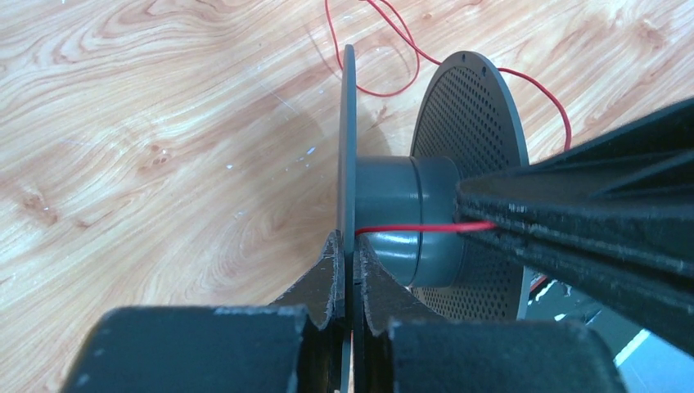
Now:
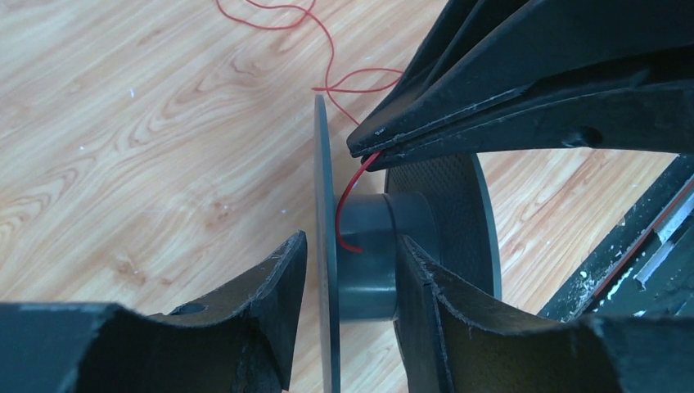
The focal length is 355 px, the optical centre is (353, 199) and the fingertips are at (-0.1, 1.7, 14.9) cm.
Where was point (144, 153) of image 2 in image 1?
[71, 73]
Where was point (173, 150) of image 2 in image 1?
[108, 77]
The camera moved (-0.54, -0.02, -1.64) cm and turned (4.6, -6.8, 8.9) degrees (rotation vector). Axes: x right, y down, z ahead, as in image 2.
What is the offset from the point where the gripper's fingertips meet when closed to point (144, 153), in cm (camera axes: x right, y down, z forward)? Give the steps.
In image 1: (71, 73)
Lens distortion: small
Corrected for the turn = (71, 73) rotated by (-4.6, 6.8, -8.9) degrees = (126, 150)
Parallax in x = 126 - 144 = -18 px
Pixels from centre = 126 - 353 = -227 px
Depth = (focal length * move right - pixels from centre * move ahead) / parallax = (355 * (-0.54) - (-227) * (-1.64)) / (-18) = (-191.7 - 372.28) / (-18) = -563.98 / (-18) = 31.3 cm
Right of the camera ≈ -18.6 cm
Down from the camera ≈ -4.1 cm
From the fingertips = (right, down, depth) - fingertips = (-18.6, -4.1, 31.3) - (-0.1, 1.7, 14.9) = (-18.5, -5.8, 16.4) cm
Between the fingers? no
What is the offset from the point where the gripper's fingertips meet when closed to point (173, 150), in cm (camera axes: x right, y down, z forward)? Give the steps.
In image 1: (108, 77)
Lens distortion: small
Corrected for the turn = (108, 77) rotated by (-4.6, 6.8, -8.9) degrees = (157, 148)
Parallax in x = 157 - 173 = -16 px
Pixels from centre = 157 - 353 = -196 px
Depth = (focal length * move right - pixels from centre * move ahead) / parallax = (355 * (-0.54) - (-196) * (-1.64)) / (-16) = (-191.7 - 321.44) / (-16) = -513.14 / (-16) = 32.1 cm
Right of the camera = (x - centre x) * depth / focal length = (173 - 353) * 32.1 / 355 = -16.3 cm
Down from the camera = (y - centre y) * depth / focal length = (150 - 199) * 32.1 / 355 = -4.4 cm
From the fingertips = (right, down, depth) - fingertips = (-16.3, -4.4, 32.1) - (-0.1, 1.7, 14.9) = (-16.2, -6.1, 17.2) cm
Between the fingers? no
